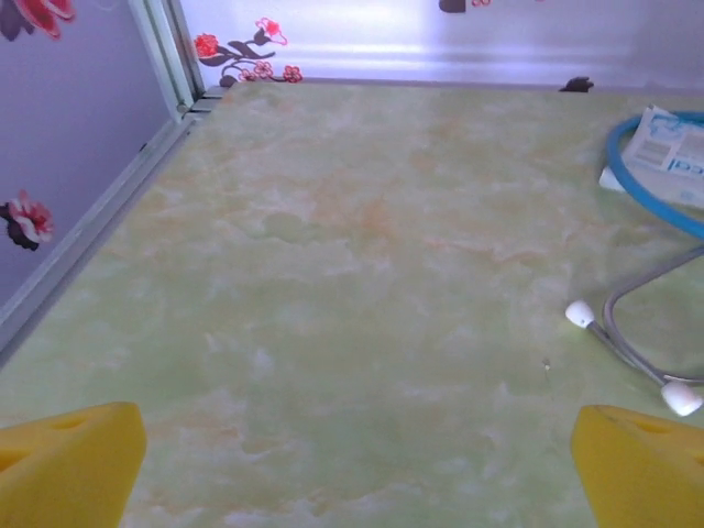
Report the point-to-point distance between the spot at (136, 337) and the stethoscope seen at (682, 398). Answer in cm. Just about 25.7 cm.
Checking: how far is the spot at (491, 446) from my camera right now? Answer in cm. The spot at (491, 446) sits about 18.2 cm away.
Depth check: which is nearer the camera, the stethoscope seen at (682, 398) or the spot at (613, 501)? The spot at (613, 501) is closer to the camera.
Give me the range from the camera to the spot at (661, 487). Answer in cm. Depth: 6.9 cm.
